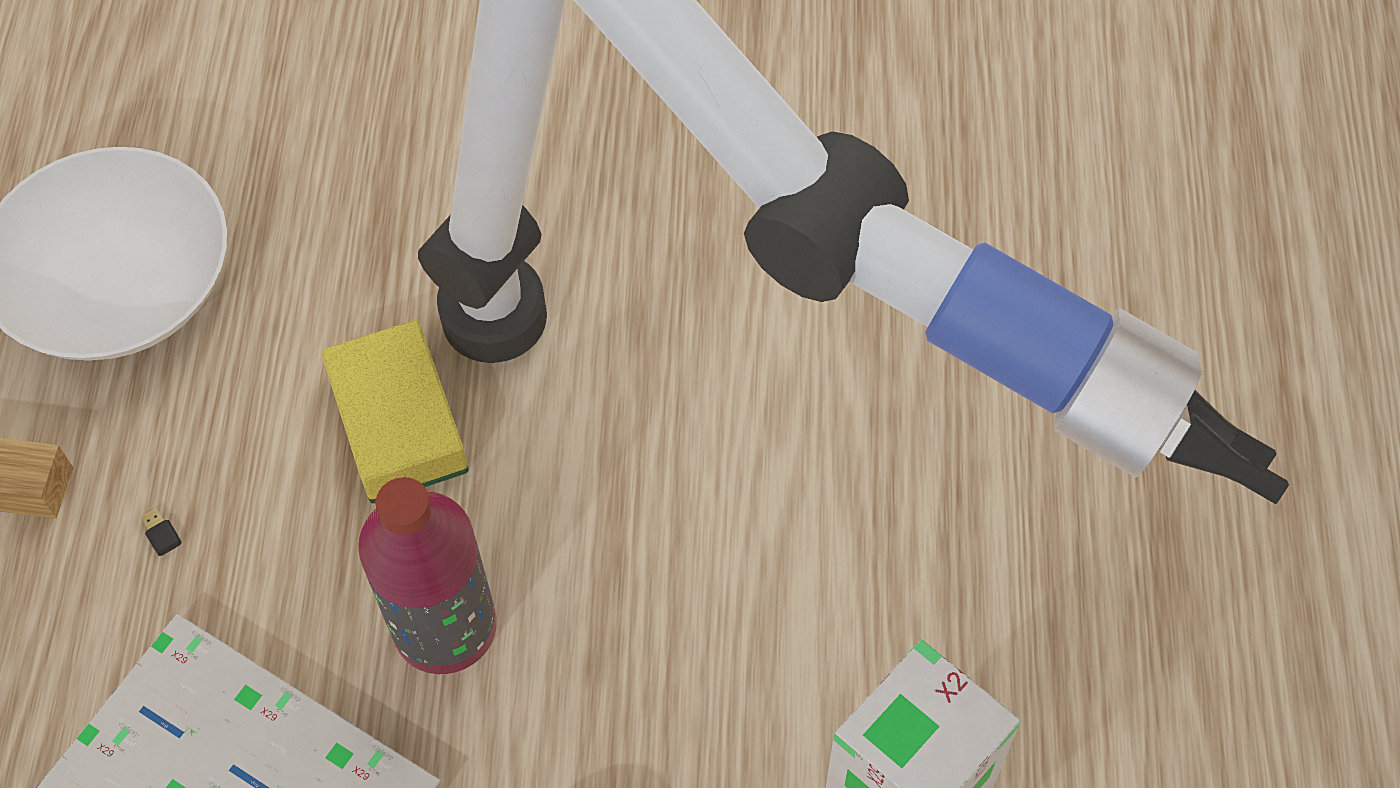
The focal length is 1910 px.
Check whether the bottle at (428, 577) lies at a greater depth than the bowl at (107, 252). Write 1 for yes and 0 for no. 0
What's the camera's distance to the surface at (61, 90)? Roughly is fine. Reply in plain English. 1.5 m.
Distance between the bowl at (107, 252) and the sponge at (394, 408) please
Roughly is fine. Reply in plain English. Around 0.3 m.
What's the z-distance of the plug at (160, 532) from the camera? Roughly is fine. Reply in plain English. Roughly 1.3 m.
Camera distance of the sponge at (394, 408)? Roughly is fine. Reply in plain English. 1.3 m or so.
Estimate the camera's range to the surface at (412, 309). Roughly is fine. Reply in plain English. 1.4 m or so.
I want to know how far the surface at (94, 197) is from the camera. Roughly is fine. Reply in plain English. About 1.4 m from the camera.
